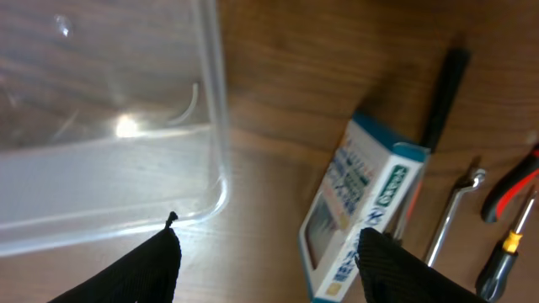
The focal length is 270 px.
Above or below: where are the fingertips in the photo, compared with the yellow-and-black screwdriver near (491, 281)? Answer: above
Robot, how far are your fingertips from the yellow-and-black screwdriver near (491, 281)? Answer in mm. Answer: 355 mm
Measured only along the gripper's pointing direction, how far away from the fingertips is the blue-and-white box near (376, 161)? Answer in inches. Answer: 3.0 in
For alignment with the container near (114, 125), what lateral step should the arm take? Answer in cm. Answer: 11.4 cm to the left
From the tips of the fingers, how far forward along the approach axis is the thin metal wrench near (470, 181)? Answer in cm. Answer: 15.1 cm
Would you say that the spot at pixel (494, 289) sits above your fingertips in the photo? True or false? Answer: false
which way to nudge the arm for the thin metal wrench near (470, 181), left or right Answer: right
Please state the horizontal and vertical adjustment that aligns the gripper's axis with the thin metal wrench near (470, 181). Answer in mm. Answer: 192 mm to the right; 62 mm down
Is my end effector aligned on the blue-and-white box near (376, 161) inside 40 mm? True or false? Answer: false
